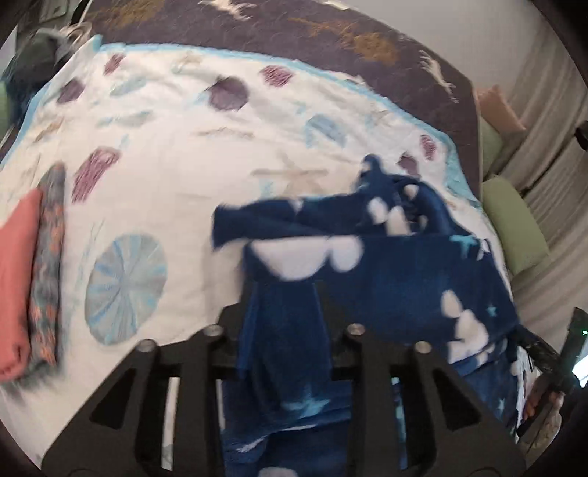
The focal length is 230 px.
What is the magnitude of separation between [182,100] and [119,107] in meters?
0.16

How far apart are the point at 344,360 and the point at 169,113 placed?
504 millimetres

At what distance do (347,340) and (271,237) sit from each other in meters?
0.10

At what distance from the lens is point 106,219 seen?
198 millimetres

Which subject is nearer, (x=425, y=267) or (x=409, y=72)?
(x=425, y=267)

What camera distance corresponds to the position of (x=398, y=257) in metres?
0.17

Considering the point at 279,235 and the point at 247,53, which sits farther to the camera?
the point at 247,53

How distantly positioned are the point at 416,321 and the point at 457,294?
0.07m

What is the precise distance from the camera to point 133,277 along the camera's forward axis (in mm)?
163

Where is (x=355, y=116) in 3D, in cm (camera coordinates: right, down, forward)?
(18.6, -30.9, 51.9)

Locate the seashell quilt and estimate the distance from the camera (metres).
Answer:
(176, 147), 0.272 metres

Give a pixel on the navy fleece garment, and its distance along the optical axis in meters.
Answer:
[401, 272], 0.169 meters

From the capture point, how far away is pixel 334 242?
0.16 m

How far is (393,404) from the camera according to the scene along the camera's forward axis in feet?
0.14

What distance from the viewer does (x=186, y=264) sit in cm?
17.5

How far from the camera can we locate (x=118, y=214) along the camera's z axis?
201 mm

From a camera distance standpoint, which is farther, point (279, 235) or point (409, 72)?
point (409, 72)

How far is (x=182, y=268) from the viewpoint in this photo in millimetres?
173

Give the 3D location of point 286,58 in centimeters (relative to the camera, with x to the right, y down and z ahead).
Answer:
(0.5, -51.2, 51.4)
